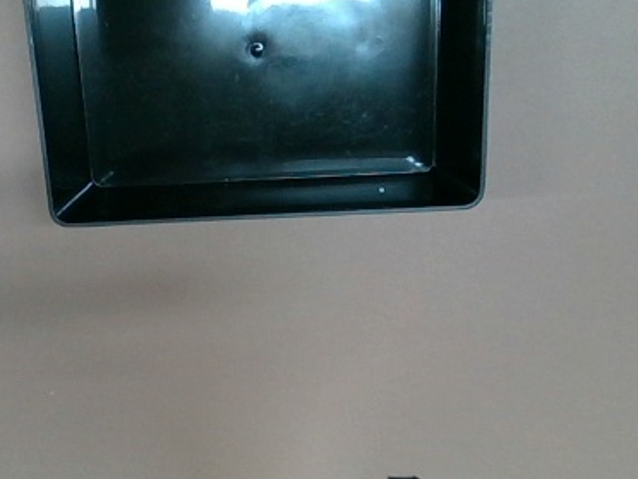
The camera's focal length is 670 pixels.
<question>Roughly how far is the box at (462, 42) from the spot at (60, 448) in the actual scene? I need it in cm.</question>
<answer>Roughly 52.0 cm</answer>
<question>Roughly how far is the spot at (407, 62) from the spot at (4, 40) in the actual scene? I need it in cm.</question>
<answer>Roughly 33.6 cm</answer>
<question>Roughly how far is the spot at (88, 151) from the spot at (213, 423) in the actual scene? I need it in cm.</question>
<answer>Roughly 28.4 cm</answer>
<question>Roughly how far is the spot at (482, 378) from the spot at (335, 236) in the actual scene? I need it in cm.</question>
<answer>Roughly 20.0 cm</answer>
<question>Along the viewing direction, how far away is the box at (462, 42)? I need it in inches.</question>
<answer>Roughly 20.5 in</answer>
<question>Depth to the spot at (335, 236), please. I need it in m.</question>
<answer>Roughly 0.598 m</answer>
